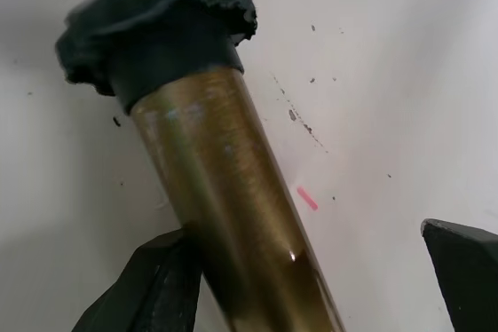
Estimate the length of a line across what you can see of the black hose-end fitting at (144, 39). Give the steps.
Real span ~ 4.6 cm
Endpoints: (64, 69), (252, 0)
Apparent span = sqrt((252 - 64)**2 + (69 - 0)**2) = 200 px
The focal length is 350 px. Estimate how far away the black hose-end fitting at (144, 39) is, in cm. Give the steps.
Depth = focal length * real span / apparent span = 350 * 4.6 / 200 = 8.0 cm
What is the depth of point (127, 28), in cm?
7.2
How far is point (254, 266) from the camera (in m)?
0.083
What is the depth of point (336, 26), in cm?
16.0
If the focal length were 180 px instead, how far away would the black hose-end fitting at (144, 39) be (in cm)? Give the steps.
Depth = focal length * real span / apparent span = 180 * 4.6 / 200 = 4.1 cm
